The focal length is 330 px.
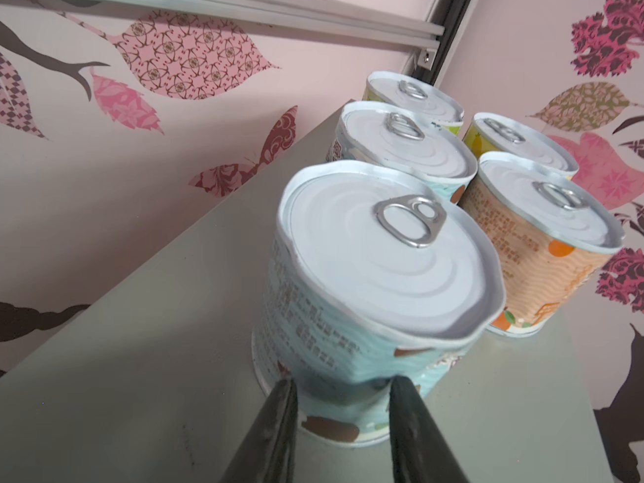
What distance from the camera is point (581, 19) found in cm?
37.7

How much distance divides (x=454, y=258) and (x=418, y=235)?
0.046 ft

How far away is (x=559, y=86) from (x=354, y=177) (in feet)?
1.497

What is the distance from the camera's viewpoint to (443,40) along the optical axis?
49.2 centimetres

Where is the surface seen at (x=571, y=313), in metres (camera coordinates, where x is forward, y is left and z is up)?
(0.485, -0.377, -0.100)

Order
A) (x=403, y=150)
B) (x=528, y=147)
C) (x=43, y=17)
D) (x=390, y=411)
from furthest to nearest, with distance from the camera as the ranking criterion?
1. (x=43, y=17)
2. (x=528, y=147)
3. (x=403, y=150)
4. (x=390, y=411)

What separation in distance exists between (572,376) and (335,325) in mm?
154

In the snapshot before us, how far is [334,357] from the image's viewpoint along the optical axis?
3.57 inches

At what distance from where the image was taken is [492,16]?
451 millimetres

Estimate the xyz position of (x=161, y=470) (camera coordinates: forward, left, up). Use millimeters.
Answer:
(103, 45, -60)

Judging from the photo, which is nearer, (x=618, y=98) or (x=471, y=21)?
(x=618, y=98)

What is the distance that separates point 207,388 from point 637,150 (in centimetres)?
52.0

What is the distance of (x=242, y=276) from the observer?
0.511 ft

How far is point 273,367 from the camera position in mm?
114

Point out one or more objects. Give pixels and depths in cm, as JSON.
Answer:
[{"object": "teal can", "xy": [373, 277], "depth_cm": 9.3}]

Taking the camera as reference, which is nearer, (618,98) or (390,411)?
(390,411)

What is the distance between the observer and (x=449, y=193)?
14.9 cm

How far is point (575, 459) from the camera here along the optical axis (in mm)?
136
